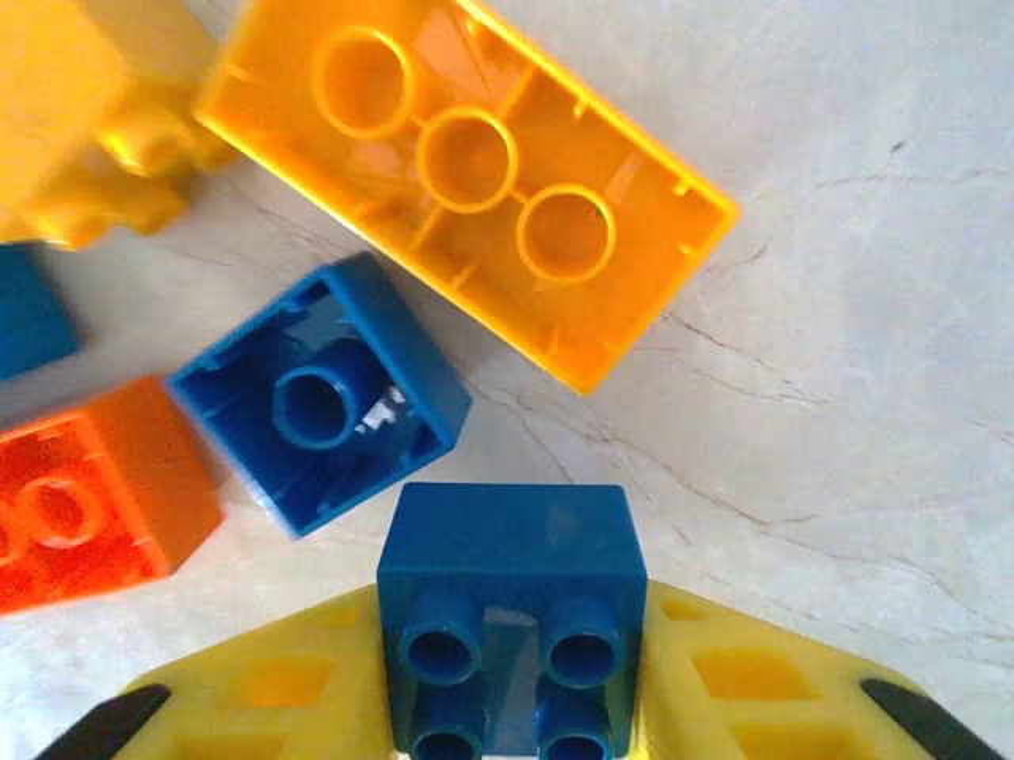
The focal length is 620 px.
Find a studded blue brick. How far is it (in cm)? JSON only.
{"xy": [512, 586], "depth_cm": 7.2}
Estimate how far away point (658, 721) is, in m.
0.063
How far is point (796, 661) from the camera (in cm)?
6.7
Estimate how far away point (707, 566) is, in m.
0.119
